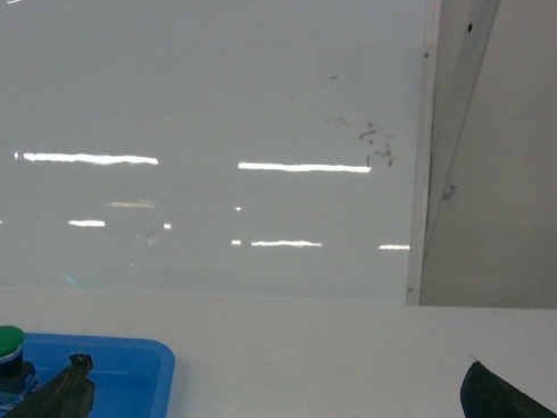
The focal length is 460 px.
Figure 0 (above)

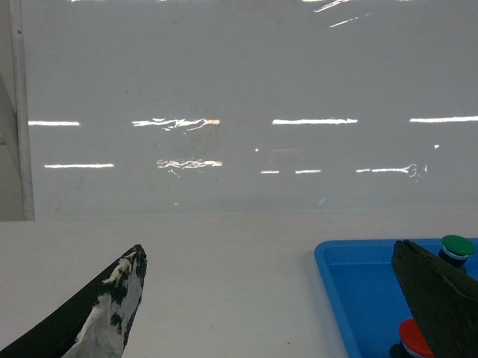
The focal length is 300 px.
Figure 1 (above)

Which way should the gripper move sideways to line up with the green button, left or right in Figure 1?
Right
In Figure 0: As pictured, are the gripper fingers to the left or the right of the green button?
Right
